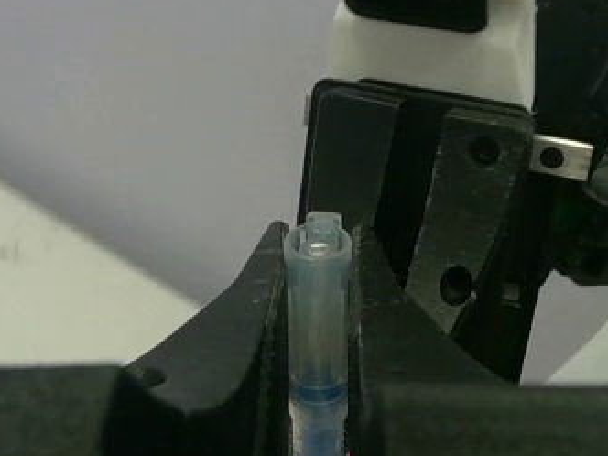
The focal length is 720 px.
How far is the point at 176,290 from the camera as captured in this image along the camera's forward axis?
2.809 feet

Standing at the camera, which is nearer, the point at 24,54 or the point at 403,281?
the point at 403,281

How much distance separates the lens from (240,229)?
33.11 inches

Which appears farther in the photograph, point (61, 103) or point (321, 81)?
point (61, 103)

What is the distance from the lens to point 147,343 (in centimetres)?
71.7

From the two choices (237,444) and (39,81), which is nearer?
(237,444)

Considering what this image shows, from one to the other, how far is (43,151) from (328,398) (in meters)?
0.858

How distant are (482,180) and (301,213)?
46mm

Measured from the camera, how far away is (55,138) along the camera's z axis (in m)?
0.894

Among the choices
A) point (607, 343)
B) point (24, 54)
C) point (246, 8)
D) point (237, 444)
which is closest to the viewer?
point (237, 444)

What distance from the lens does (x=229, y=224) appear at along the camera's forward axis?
844mm

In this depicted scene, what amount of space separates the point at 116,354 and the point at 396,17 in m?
0.568

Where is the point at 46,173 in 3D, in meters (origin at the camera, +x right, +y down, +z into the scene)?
(-0.320, -0.070, 0.912)

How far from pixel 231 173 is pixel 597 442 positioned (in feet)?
2.631

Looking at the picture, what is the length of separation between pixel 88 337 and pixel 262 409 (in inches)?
25.03

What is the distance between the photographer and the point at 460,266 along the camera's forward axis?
16.7cm

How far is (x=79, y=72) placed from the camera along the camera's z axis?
0.856 m

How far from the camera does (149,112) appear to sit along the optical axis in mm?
840

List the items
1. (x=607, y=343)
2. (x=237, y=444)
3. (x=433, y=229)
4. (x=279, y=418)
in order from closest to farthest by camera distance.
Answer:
(x=237, y=444)
(x=279, y=418)
(x=433, y=229)
(x=607, y=343)

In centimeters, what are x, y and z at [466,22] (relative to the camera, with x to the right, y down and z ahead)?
(4.1, -5.2, 17.5)

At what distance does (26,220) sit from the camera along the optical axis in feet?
2.647

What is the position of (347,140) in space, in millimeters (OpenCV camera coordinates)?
(11, -22, 177)
